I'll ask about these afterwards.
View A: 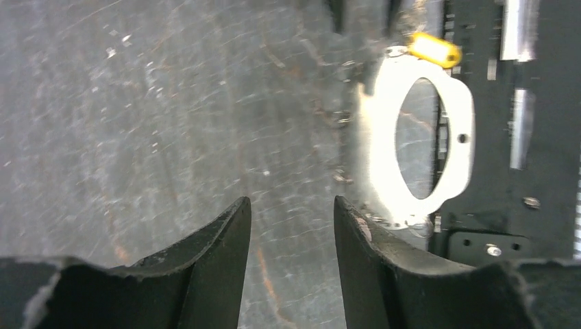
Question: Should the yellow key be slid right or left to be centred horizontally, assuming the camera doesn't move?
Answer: left

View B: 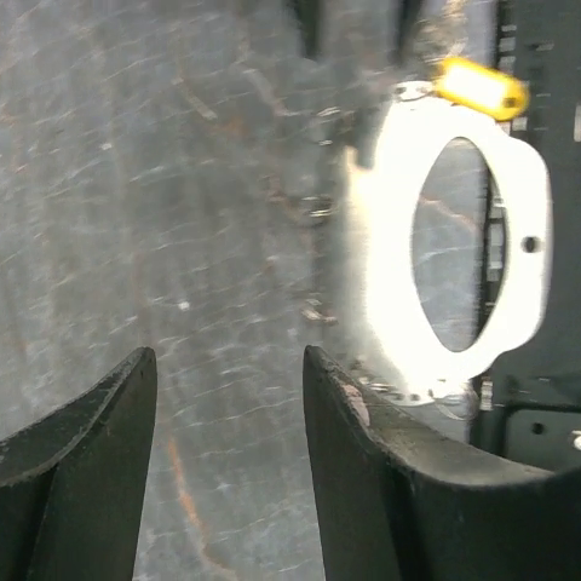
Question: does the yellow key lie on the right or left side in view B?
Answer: right

